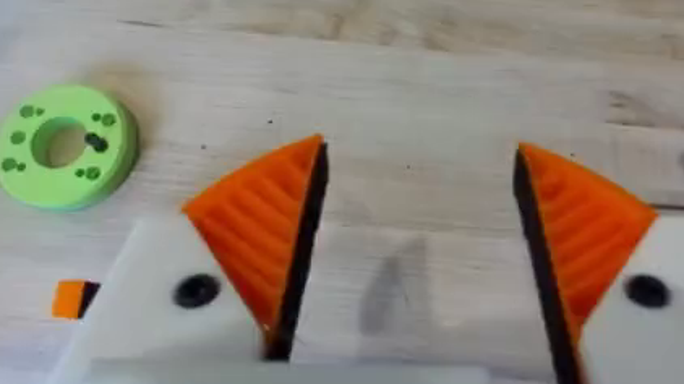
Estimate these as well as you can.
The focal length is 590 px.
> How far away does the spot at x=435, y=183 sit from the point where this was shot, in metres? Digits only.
0.412
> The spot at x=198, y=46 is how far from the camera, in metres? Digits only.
0.456
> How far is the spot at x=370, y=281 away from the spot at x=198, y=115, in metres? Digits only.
0.173
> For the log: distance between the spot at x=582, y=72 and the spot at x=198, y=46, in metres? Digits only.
0.289
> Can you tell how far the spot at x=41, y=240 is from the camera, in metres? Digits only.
0.430
